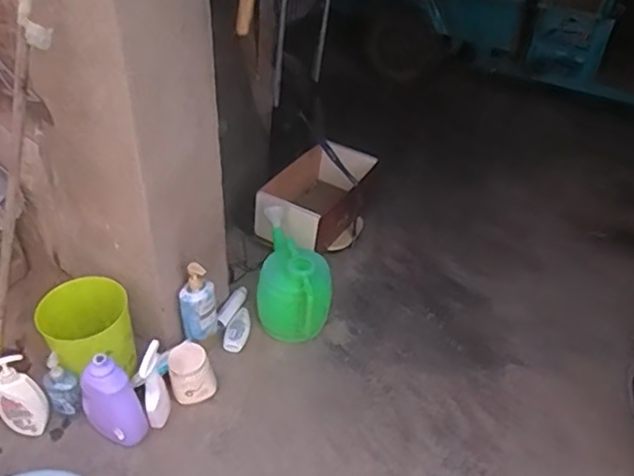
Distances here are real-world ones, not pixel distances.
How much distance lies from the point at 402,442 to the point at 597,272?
44.81 inches

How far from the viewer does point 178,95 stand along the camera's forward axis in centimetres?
132.5

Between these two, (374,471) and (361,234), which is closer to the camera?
(374,471)

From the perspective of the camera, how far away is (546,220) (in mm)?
2612

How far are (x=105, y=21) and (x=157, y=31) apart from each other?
0.106m

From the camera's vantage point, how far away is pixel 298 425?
1.564 m

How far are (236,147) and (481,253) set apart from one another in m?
0.994

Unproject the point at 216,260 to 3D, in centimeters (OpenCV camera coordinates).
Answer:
(-28.5, 6.3, 170.6)

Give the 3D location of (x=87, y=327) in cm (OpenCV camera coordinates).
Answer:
(-57.1, 22.3, 149.1)

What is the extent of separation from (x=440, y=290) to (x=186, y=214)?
921mm

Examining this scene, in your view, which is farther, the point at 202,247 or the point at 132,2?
the point at 202,247

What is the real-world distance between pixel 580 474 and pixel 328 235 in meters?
1.014

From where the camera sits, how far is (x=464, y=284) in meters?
2.057

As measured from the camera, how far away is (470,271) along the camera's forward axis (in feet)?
7.027

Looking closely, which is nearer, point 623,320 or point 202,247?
point 202,247

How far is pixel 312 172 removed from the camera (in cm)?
224.6

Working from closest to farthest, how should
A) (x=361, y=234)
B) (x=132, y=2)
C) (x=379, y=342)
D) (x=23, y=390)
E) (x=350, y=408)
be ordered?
(x=132, y=2) → (x=23, y=390) → (x=350, y=408) → (x=379, y=342) → (x=361, y=234)

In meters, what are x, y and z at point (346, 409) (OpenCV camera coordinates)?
(0.078, 0.457, 1.601)

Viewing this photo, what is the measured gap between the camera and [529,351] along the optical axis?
1.791 meters

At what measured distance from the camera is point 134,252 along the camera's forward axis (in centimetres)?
152.6

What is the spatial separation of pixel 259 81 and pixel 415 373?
100.0cm

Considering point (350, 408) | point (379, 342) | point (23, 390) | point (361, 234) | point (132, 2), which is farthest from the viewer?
point (361, 234)

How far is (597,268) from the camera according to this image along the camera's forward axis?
7.370 feet
